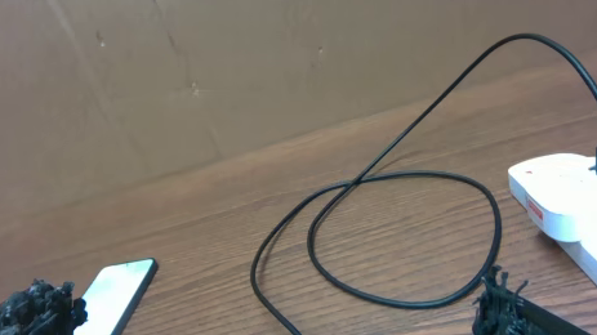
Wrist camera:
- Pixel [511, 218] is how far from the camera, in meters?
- 0.360 m
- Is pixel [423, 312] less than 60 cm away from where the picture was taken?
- yes
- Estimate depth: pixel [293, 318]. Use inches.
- 13.4 in
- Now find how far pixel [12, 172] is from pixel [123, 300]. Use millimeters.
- 427 mm
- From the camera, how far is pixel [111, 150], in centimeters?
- 65.9 cm
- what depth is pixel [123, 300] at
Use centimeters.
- 41.1 cm
